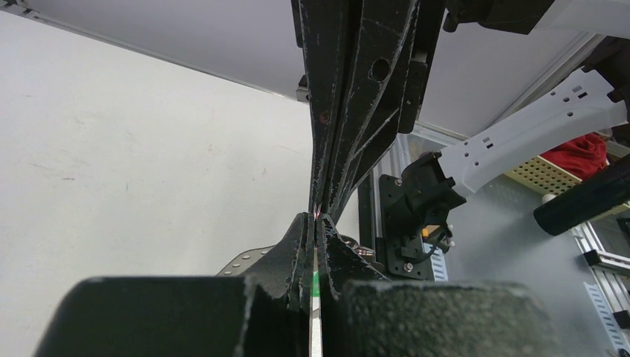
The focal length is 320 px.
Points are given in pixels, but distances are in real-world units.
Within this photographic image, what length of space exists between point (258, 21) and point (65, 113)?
34.4 cm

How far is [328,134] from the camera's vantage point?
0.153 m

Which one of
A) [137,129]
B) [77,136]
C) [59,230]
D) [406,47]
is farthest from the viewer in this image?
[137,129]

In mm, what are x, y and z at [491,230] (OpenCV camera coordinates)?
(342, 99, 638)

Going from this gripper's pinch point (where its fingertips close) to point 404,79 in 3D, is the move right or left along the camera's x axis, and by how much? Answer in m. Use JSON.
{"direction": "right", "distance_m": 0.046}

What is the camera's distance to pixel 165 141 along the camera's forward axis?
1.623ft

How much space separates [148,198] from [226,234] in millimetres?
114

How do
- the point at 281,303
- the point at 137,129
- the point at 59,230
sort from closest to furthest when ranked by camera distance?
the point at 281,303, the point at 59,230, the point at 137,129

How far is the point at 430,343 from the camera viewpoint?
3.0 cm

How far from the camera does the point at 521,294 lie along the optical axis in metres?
0.033

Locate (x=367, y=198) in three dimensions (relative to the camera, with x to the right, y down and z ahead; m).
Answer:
(0.085, 0.033, 0.572)

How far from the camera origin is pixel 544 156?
0.743 metres

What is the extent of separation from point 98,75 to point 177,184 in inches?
9.79

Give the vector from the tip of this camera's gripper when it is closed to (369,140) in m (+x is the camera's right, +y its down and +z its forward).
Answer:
(0.029, -0.040, 0.026)

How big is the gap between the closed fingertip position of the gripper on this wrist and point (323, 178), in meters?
0.021

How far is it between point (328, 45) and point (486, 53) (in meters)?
0.612

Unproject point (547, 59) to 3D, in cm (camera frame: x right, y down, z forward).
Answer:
(44.9, -23.7, 62.9)

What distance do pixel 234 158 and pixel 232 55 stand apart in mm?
241

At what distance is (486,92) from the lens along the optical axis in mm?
693

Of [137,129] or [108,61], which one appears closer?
[137,129]

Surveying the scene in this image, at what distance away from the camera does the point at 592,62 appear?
0.347 metres

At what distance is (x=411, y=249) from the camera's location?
0.519 m

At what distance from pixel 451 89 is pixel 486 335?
748 mm

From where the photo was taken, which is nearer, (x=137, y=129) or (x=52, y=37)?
(x=137, y=129)

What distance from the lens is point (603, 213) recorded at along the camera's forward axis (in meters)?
0.666

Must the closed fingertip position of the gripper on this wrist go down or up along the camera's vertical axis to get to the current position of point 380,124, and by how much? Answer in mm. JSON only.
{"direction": "up", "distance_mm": 49}

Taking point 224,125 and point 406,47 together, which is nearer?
point 406,47
